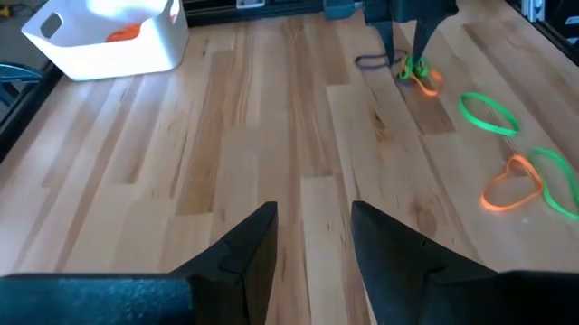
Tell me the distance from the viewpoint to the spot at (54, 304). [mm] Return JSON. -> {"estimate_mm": 35}
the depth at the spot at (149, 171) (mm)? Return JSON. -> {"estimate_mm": 327}
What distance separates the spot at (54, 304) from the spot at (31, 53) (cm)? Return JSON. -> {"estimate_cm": 60}
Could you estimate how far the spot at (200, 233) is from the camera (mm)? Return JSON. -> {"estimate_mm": 275}
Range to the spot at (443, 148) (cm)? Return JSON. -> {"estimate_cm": 31}
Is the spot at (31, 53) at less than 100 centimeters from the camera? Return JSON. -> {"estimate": true}
